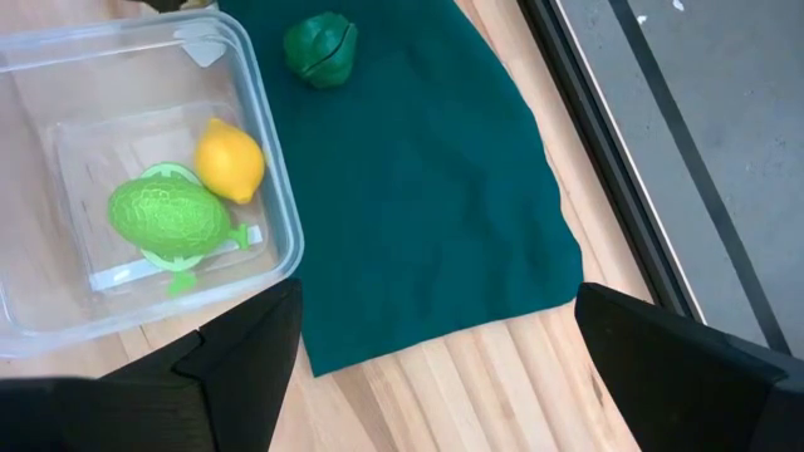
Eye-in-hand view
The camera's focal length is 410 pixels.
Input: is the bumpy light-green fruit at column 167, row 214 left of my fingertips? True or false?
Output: True.
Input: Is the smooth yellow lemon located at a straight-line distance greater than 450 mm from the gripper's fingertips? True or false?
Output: False.
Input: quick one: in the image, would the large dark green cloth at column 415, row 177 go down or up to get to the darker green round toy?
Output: up
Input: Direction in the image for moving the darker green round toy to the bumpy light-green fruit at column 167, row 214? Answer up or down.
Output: down
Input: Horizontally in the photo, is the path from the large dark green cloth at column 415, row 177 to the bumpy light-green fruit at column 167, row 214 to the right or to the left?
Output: left
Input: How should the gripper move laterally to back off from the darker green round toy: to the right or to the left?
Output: right
